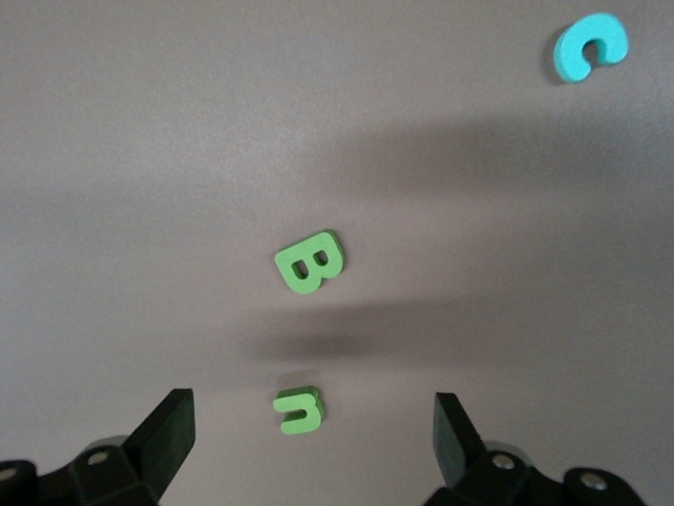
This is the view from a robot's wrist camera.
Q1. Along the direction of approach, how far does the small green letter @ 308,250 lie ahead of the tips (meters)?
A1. 0.038m.

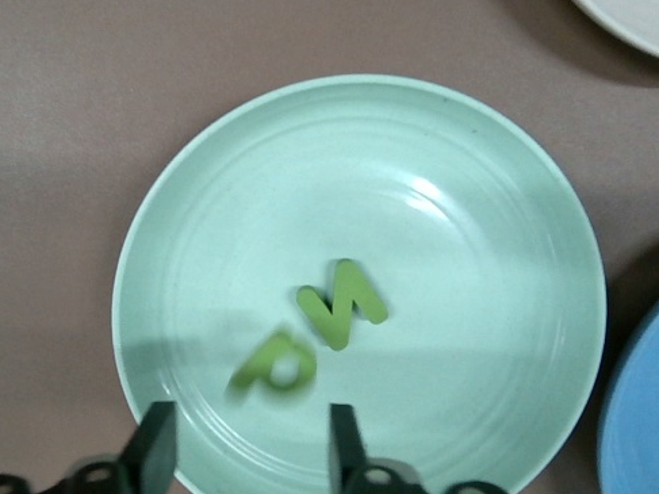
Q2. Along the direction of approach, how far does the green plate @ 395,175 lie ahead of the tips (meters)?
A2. 0.064m.

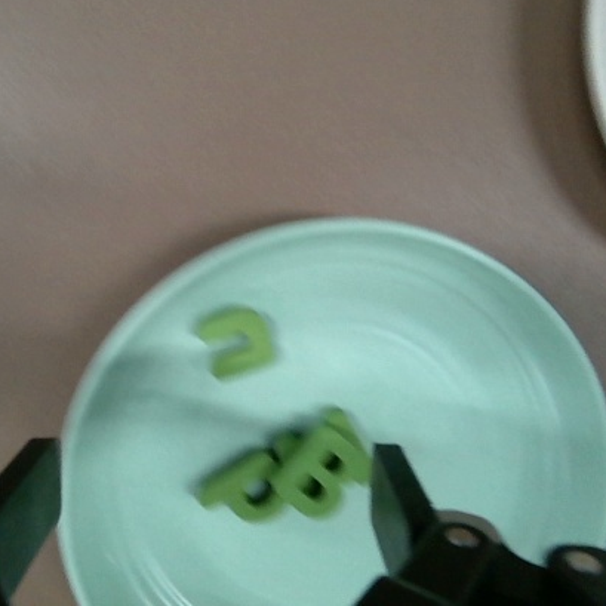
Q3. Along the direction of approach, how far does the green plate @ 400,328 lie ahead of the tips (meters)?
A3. 0.055m.

